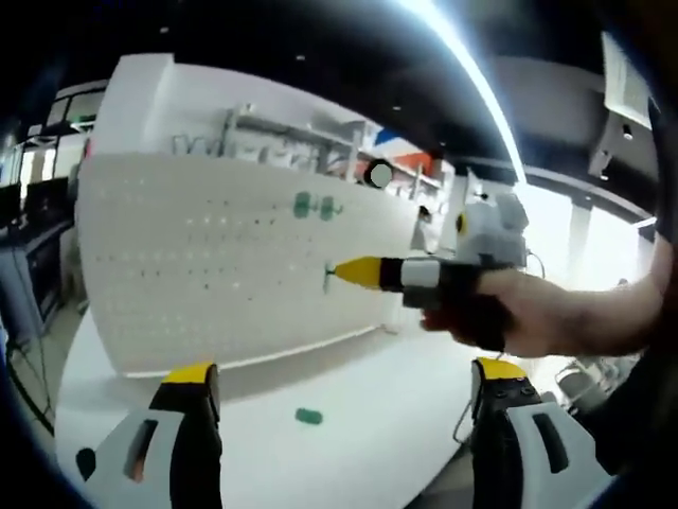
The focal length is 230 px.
### From the camera's point of view, is the spot at <255, 146> or the spot at <459, 130> farther away? Format: JSON
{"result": "spot at <459, 130>"}

### From the camera's point of view, is the spot at <501, 389> or the spot at <404, 176> farther away? Format: JSON
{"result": "spot at <404, 176>"}

### From the camera's point of view, is the spot at <220, 213> or the spot at <236, 382> farther away? Format: JSON
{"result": "spot at <236, 382>"}

### Guess how far the spot at <433, 224> is from the lens. (Unit: m) Format: JSON
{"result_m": 4.62}

### Straight-line distance, the spot at <459, 130> to the spot at <404, 176>? (Unit: m) Format: JSON
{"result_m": 1.34}

